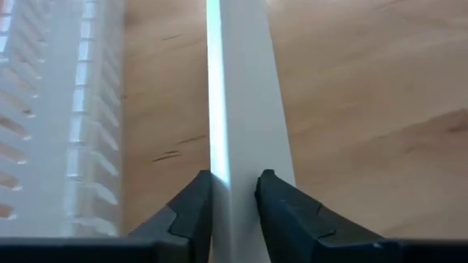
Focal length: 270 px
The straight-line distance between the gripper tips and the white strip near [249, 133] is 2.2 cm.
